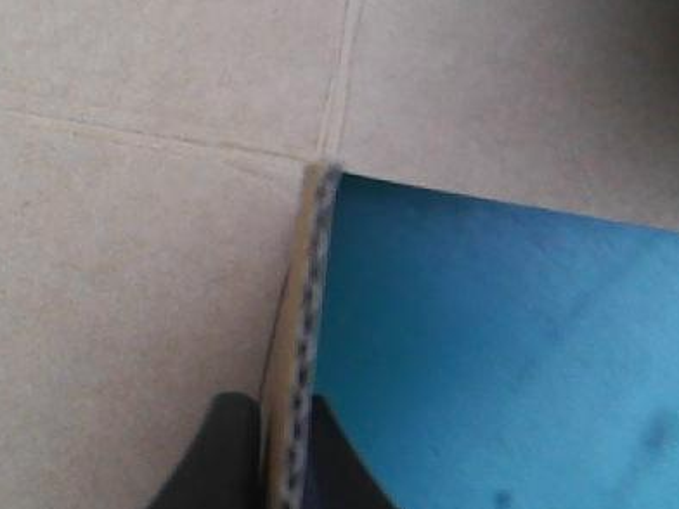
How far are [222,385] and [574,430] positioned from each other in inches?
3.24

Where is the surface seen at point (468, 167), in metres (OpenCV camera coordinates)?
(0.030, -0.020, 0.201)

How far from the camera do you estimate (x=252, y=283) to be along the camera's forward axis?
8.07 inches

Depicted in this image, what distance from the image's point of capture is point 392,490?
0.208 meters

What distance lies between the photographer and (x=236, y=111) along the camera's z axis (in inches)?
7.92

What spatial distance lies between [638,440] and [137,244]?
0.125m

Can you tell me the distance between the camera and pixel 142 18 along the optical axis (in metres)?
0.200

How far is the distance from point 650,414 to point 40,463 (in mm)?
146

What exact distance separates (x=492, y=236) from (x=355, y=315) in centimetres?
3.7

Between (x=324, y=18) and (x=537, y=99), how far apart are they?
2.04 inches

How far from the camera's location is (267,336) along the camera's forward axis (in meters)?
0.205

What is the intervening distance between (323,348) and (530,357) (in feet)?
0.157

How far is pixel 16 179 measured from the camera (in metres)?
0.204

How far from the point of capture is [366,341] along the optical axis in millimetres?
205

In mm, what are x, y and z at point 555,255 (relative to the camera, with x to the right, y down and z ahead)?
(49, 0, 202)

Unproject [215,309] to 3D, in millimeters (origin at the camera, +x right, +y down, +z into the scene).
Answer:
(-30, 13, 206)

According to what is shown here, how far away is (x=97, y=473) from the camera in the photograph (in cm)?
21.0

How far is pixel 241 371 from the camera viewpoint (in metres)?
0.206
